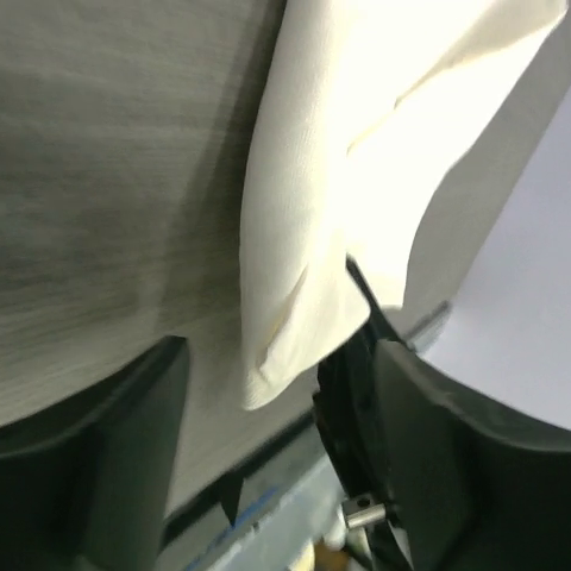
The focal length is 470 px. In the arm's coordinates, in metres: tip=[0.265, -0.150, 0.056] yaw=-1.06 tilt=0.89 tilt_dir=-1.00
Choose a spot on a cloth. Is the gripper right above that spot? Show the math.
Cloth: pixel (382, 89)
Where the gripper would land: (179, 276)
Error right in the image ~ 0.124 m
Error up in the image ~ 0.028 m
Image right, in the arm's axes = (cos(yaw), sin(yaw)) = (cos(-1.06), sin(-1.06)) = (0.489, -0.872)
Image up, in the arm's axes = (-sin(yaw), cos(yaw)) = (0.872, 0.489)
Move = error right * image right + error up * image up = 0.124 * (0.489, -0.872) + 0.028 * (0.872, 0.489) = (0.085, -0.094) m
Target = tip + move = (0.265, -0.150) + (0.085, -0.094) = (0.350, -0.244) m
Length of the move = sqrt(0.085**2 + (-0.094)**2) = 0.127 m
Lined up (within 0.02 m)? 0.127 >= 0.02, so no
